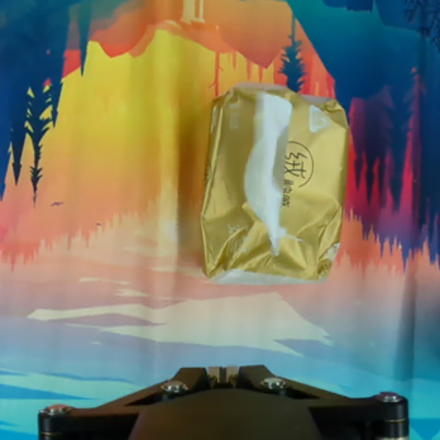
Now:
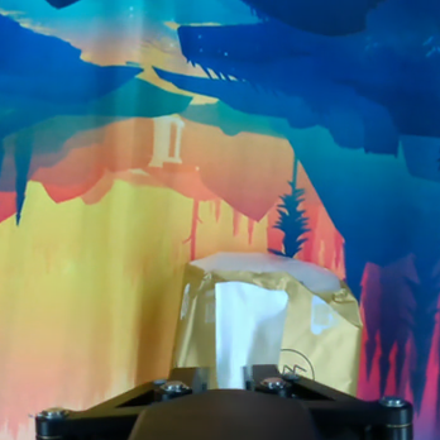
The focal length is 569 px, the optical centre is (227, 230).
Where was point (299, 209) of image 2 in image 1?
[297, 57]
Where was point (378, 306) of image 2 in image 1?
[363, 130]
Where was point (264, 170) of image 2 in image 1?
[269, 26]
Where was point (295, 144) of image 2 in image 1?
[292, 5]
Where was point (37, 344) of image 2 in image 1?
[100, 167]
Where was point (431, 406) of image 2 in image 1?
[408, 208]
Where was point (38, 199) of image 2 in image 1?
[97, 55]
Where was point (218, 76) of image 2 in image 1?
out of view
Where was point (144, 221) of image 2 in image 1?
[178, 69]
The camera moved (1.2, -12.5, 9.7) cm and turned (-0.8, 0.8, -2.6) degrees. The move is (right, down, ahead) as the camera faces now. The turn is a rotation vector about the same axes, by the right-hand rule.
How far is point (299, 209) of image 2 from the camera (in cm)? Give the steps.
Same point in image 1: (297, 57)
Lens distortion: small
Without the rotation = (297, 57) rotated by (0.8, -0.8, 2.6) degrees = (297, 52)
Parallax in y = 52 − 209 = -157 px
Pixels from centre = 52 − 230 = -178 px
Depth = (focal length × move down − pixels from centre × move ahead) / parallax = (569 × (-12.5) − (-178) × 9.7) / (-157) = (-7112.5 − (-1726.6)) / (-157) = -5385.9 / (-157) = 34.3 cm
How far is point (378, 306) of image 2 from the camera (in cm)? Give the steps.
Same point in image 1: (363, 130)
Lens distortion: small
Without the rotation = (363, 130) rotated by (0.8, -0.8, 2.6) degrees = (360, 128)
Parallax in y = 128 − 306 = -178 px
Pixels from centre = 128 − 230 = -102 px
Depth = (focal length × move down − pixels from centre × move ahead) / parallax = (569 × (-12.5) − (-102) × 9.7) / (-178) = (-7112.5 − (-989.4)) / (-178) = -6123.1 / (-178) = 34.4 cm
